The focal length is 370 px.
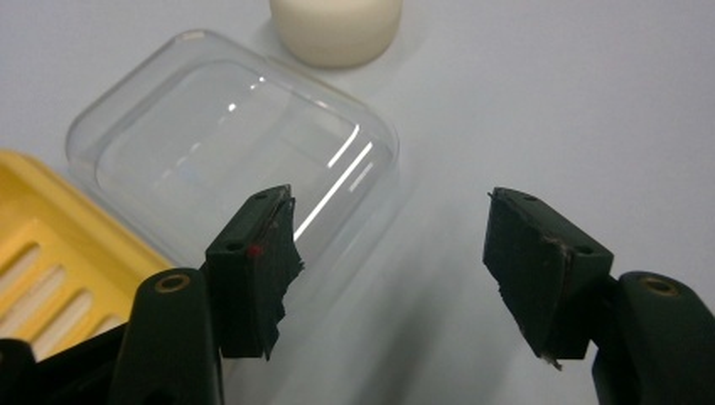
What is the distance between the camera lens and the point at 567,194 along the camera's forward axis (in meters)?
0.152

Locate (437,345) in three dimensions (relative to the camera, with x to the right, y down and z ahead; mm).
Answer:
(28, 51, 130)

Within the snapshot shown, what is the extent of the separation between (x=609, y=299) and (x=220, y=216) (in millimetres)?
142

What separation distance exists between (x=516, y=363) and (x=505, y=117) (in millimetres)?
107

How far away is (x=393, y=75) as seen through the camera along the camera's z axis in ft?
0.618

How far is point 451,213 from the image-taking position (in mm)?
152

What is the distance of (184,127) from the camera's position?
0.184 meters

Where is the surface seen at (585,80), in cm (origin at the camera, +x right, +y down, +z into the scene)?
(11.2, -6.0, 17.8)

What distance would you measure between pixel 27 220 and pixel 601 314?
0.668ft

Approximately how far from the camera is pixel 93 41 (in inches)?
8.70

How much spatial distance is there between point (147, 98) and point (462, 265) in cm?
18.1

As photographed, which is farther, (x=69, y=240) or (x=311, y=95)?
(x=311, y=95)

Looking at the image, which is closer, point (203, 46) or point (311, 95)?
point (311, 95)

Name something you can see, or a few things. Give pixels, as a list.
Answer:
- clear lid (230, 161)

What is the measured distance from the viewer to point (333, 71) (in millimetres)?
193

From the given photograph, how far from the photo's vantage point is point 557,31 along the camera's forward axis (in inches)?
7.62

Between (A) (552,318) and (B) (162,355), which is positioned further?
(A) (552,318)

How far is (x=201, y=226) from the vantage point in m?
0.159
